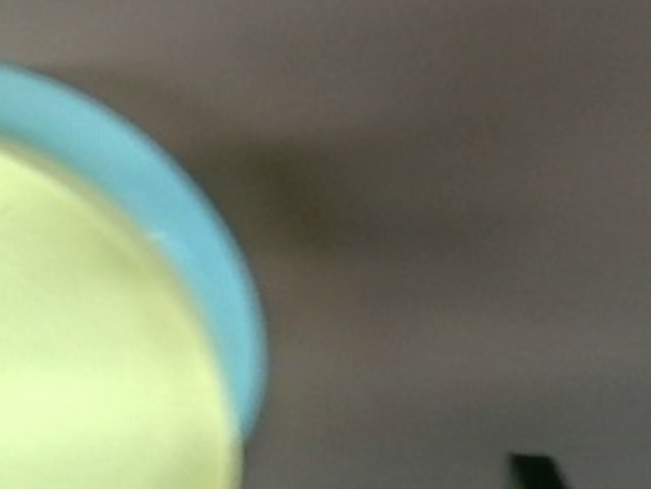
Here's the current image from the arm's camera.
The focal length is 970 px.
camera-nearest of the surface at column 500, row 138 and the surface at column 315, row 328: the surface at column 500, row 138
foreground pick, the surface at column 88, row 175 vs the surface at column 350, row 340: the surface at column 88, row 175
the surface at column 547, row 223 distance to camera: 11 inches
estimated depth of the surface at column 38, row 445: 12 inches
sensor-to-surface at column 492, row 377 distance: 12 inches
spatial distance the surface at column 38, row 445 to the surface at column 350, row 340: 4 inches
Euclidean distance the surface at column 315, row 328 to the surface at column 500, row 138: 3 inches
